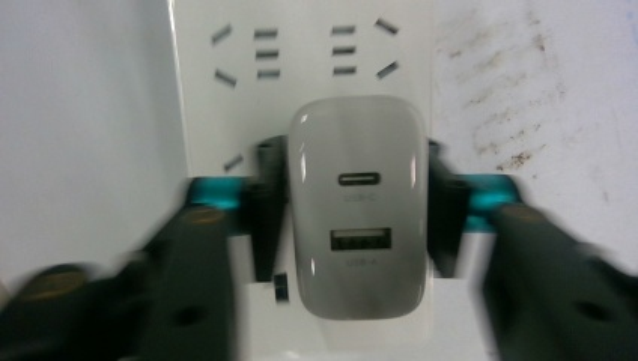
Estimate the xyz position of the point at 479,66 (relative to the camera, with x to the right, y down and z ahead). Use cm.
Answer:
(6.8, -4.8, 13.7)

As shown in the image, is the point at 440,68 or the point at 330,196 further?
the point at 440,68

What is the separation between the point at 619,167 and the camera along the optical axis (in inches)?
5.76

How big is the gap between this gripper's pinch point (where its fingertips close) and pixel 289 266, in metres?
0.032

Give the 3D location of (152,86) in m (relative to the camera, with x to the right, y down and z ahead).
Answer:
(-0.069, -0.039, 0.135)

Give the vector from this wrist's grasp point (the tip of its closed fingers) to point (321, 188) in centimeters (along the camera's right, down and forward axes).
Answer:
(-0.8, -0.4, -2.8)

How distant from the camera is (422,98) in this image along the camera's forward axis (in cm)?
11.0

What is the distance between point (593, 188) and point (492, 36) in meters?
0.084

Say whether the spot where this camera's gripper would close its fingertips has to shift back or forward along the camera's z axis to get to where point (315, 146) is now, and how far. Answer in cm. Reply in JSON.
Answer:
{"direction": "back", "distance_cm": 2.9}

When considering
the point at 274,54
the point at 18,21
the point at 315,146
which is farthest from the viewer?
the point at 18,21

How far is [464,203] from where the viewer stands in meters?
0.080

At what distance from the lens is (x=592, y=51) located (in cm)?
13.7

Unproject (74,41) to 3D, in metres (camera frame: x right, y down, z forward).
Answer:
(-0.099, -0.056, 0.131)

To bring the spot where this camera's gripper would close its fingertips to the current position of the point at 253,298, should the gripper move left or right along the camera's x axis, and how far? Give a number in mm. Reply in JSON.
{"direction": "left", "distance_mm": 33}

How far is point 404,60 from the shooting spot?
0.107 meters

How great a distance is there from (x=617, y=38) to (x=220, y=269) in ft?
0.589

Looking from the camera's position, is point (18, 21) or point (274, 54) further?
point (18, 21)

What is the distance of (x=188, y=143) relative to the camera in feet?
0.363

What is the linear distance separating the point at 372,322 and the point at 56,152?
14.9 centimetres

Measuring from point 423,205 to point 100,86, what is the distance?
13.6 centimetres

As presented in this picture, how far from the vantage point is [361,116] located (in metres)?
0.081

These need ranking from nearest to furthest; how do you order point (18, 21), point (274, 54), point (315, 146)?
point (315, 146) < point (274, 54) < point (18, 21)

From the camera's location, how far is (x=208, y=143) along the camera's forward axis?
4.36 inches

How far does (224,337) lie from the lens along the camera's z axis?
4.4 centimetres

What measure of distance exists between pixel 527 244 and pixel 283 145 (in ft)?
0.238

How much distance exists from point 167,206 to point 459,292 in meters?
0.141

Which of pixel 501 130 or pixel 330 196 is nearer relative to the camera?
pixel 330 196
